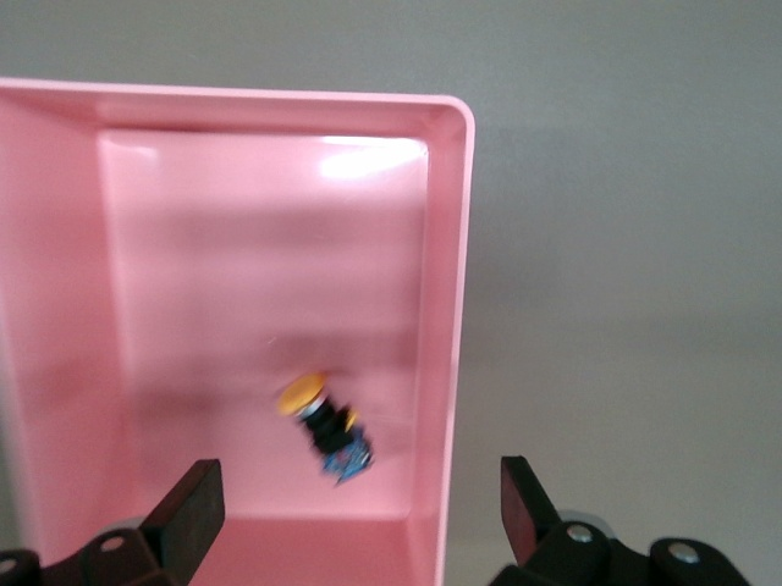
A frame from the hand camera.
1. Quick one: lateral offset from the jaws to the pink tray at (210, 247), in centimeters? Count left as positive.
11.5
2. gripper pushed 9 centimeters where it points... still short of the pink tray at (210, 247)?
Yes
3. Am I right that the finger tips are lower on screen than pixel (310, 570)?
No
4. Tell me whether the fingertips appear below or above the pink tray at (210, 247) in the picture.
Below
